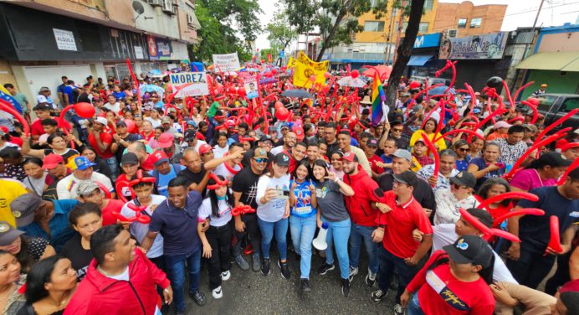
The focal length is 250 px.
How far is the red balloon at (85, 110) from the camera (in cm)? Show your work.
Opposite edges: (73, 109), (95, 109)
Physical size ~ 37.2 cm
Apparent size = 95 - 73 = 22 px
Depth = focal length * physical size / apparent size = 250 * 37.2 / 22 = 422.7 cm
